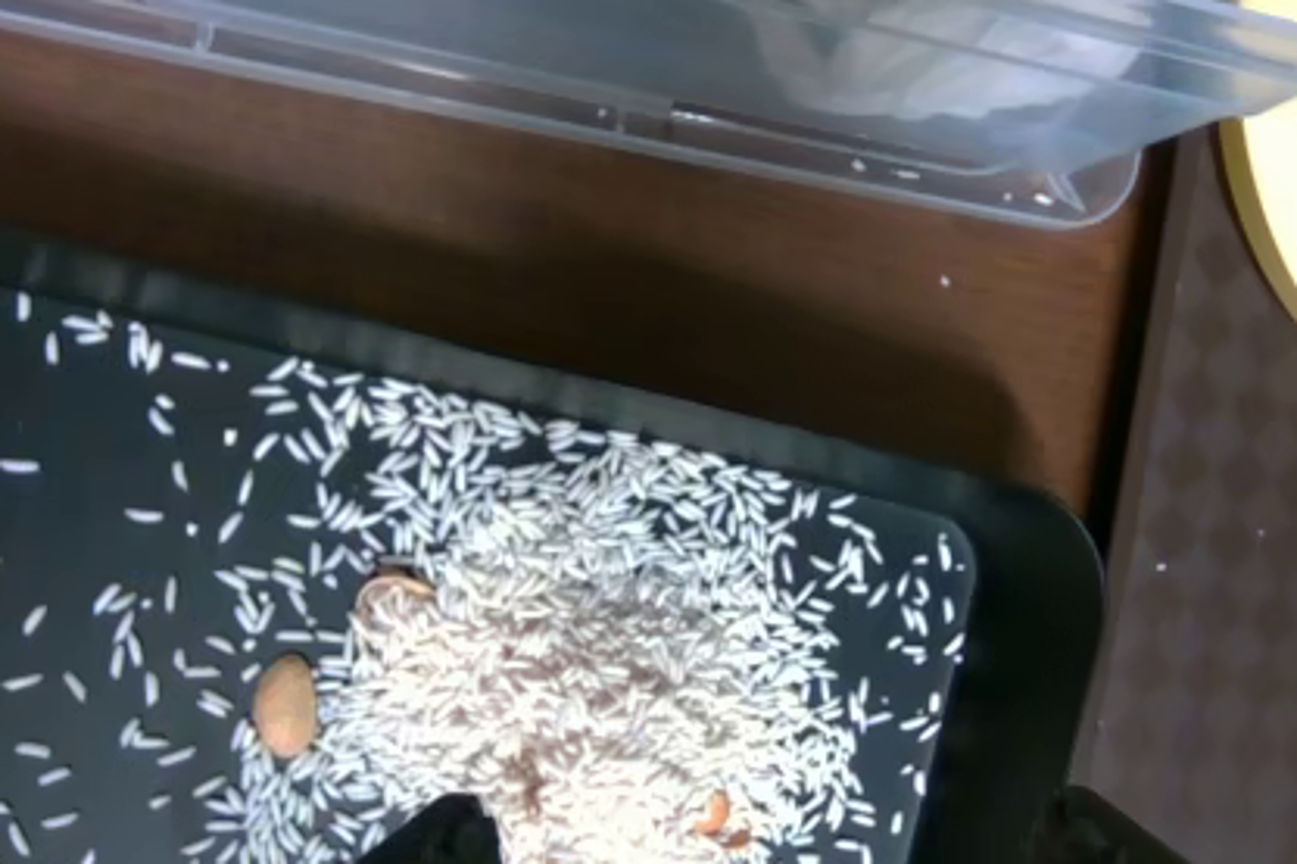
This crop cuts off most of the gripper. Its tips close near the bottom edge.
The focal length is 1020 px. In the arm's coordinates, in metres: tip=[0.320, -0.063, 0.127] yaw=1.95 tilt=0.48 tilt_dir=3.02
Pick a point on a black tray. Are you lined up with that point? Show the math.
Black tray: at (1011, 706)
Going straight down, the gripper lands at: (603, 618)
Offset right in the picture ≈ 0.093 m
Offset up in the picture ≈ -0.022 m
Picture right, in the arm's axes = (cos(yaw), sin(yaw)) = (cos(1.95), sin(1.95)) = (-0.370, 0.929)
Picture up, in the arm's axes = (-sin(yaw), cos(yaw)) = (-0.929, -0.370)
Move = offset right × picture right + offset up × picture up = 0.093 × (-0.370, 0.929) + (-0.022) × (-0.929, -0.370) = (-0.014, 0.095) m
New position = tip + move = (0.320, -0.063) + (-0.014, 0.095) = (0.306, 0.032) m
Distance to move = √((-0.014)² + 0.095²) = 0.096 m
Lined up (within 0.02 m)? 0.096 ≥ 0.02, so no
